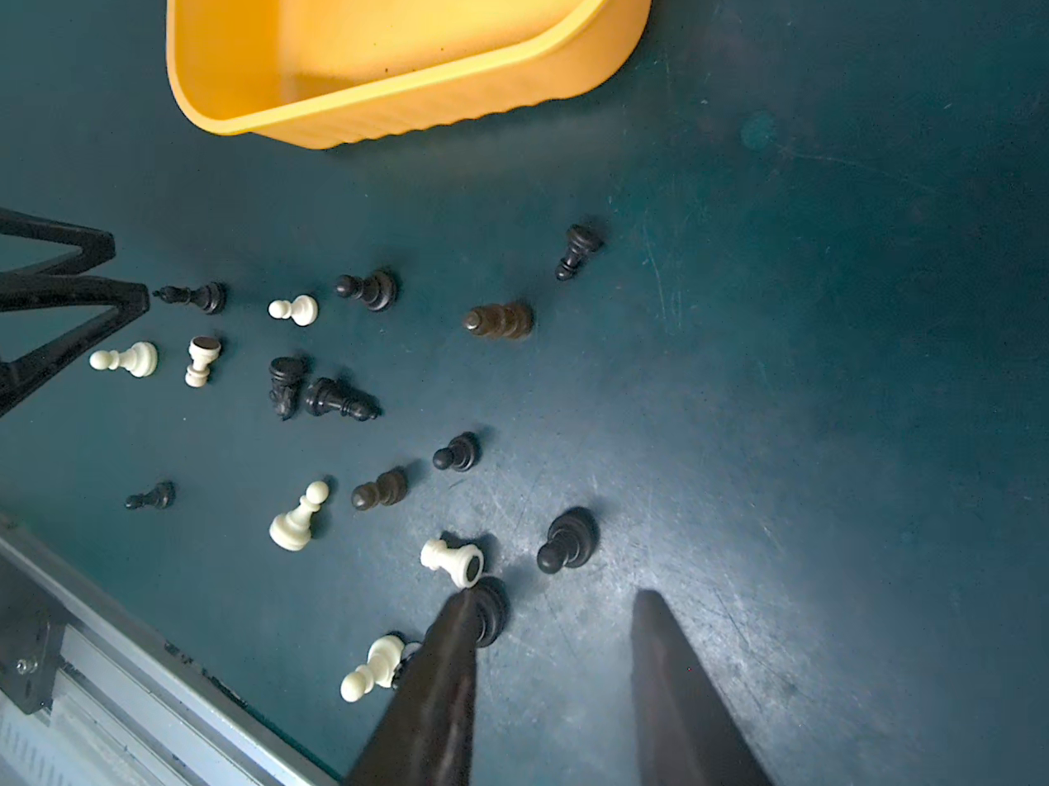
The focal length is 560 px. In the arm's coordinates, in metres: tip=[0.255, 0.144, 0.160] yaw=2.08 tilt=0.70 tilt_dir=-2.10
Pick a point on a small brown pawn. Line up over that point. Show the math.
Small brown pawn: at (489, 320)
Spot straight below the gripper: (681, 487)
Gap right in the image ≈ -0.074 m
Gap up in the image ≈ 0.065 m
Image right, in the arm's axes = (cos(yaw), sin(yaw)) = (cos(2.08), sin(2.08)) = (-0.487, 0.873)
Image up, in the arm's axes = (-sin(yaw), cos(yaw)) = (-0.873, -0.487)
Move = gap right · image right + gap up · image up = -0.074 · (-0.487, 0.873) + 0.065 · (-0.873, -0.487) = (-0.021, -0.096) m
Target = tip + move = (0.255, 0.144) + (-0.021, -0.096) = (0.234, 0.048) m
Length of the move = √((-0.021)² + (-0.096)²) = 0.098 m
Lined up before moving (within 0.02 m)? 0.098 ≥ 0.02, so no
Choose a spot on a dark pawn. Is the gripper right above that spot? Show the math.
Dark pawn: at (571, 534)
Spot straight below the gripper: (681, 487)
Gap right in the image ≈ -0.046 m
Gap up in the image ≈ -0.020 m
Image right, in the arm's axes = (cos(yaw), sin(yaw)) = (cos(2.08), sin(2.08)) = (-0.487, 0.873)
Image up, in the arm's axes = (-sin(yaw), cos(yaw)) = (-0.873, -0.487)
Move = gap right · image right + gap up · image up = -0.046 · (-0.487, 0.873) + (-0.020) · (-0.873, -0.487) = (0.040, -0.030) m
Target = tip + move = (0.255, 0.144) + (0.040, -0.030) = (0.295, 0.114) m
Length of the move = √(0.040² + (-0.030)²) = 0.050 m
Lined up (within 0.02 m)? 0.050 ≥ 0.02, so no
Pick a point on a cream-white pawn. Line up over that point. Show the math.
Cream-white pawn: at (373, 675)
Spot straight below the gripper: (681, 487)
Gap right in the image ≈ -0.144 m
Gap up in the image ≈ -0.090 m
Image right, in the arm's axes = (cos(yaw), sin(yaw)) = (cos(2.08), sin(2.08)) = (-0.487, 0.873)
Image up, in the arm's axes = (-sin(yaw), cos(yaw)) = (-0.873, -0.487)
Move = gap right · image right + gap up · image up = -0.144 · (-0.487, 0.873) + (-0.090) · (-0.873, -0.487) = (0.149, -0.082) m
Target = tip + move = (0.255, 0.144) + (0.149, -0.082) = (0.404, 0.062) m
Length of the move = √(0.149² + (-0.082)²) = 0.170 m
Lined up before moving (within 0.02 m)? 0.170 ≥ 0.02, so no
